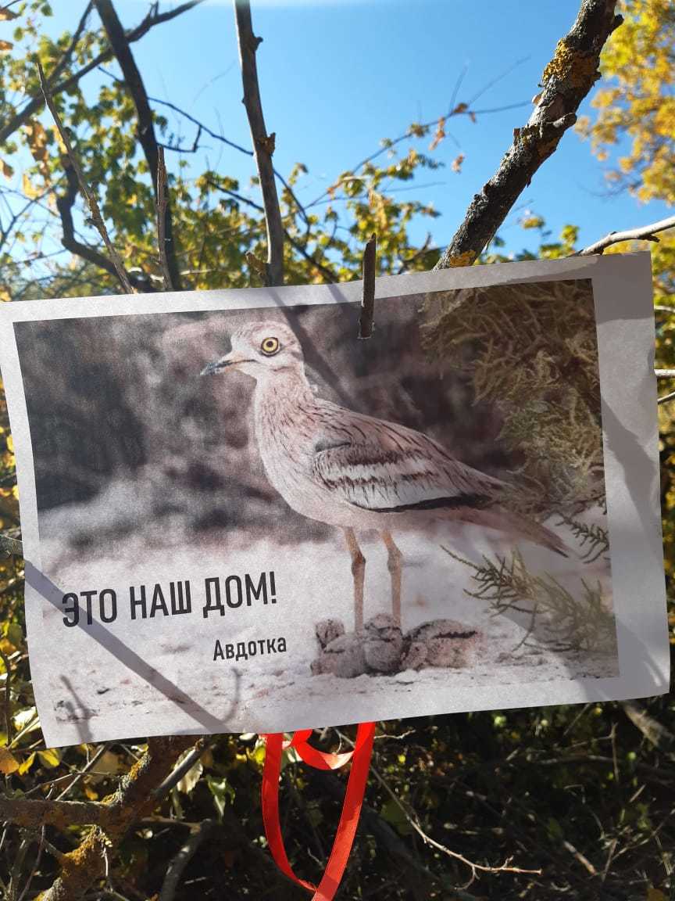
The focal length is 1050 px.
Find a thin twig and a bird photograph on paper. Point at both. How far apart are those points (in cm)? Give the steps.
Thin twig: pixel (84, 188), depth ≈ 55.6 cm
Bird photograph on paper: pixel (320, 504), depth ≈ 48.8 cm
Gap in the image plane ≈ 20.8 cm
Depth gap = 55.6 - 48.8 = 6.8 cm
Total distance = √(gap in the image plane² + depth gap²) = √(20.8² + 6.8²) = 21.9 cm
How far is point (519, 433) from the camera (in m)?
0.494
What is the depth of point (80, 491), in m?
0.484
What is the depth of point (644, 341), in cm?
49.3
